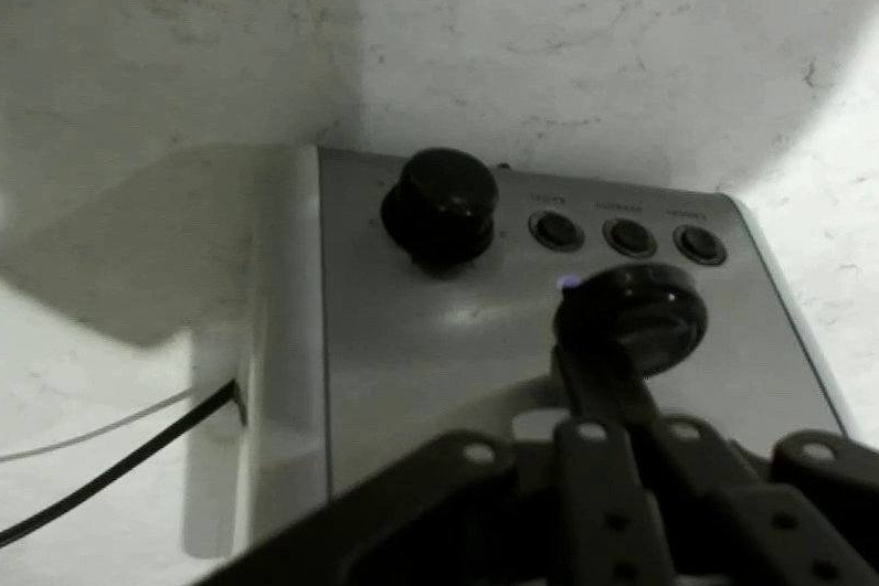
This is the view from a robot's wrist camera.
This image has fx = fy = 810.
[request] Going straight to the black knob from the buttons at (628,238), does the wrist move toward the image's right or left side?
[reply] Left.
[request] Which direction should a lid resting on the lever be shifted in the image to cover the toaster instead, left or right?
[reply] Left.
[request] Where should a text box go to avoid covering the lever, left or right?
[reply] Left.
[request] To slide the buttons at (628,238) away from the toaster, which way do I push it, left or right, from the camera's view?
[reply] Right.
